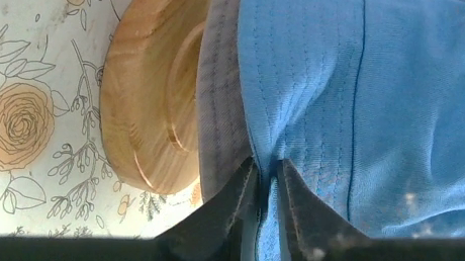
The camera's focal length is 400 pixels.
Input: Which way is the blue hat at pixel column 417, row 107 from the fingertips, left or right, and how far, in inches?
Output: 2.6 in to the right
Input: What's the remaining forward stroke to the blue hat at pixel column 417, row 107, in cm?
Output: About 2.8 cm
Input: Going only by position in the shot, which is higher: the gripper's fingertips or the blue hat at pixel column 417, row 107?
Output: The blue hat at pixel column 417, row 107
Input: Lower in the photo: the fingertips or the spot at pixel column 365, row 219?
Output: The spot at pixel column 365, row 219
